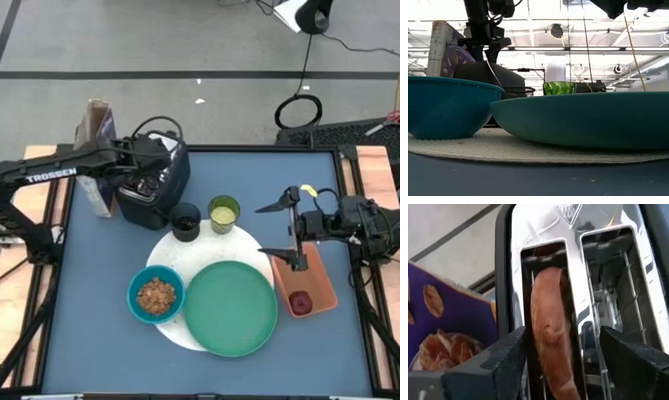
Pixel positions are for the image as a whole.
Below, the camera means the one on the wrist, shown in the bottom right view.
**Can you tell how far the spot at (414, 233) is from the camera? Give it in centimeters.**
From the look of it, the spot at (414, 233) is 173.1 centimetres from the camera.

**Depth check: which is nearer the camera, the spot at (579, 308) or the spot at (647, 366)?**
Between the spot at (579, 308) and the spot at (647, 366), the lens is nearest to the spot at (647, 366).

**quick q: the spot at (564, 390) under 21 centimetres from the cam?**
yep

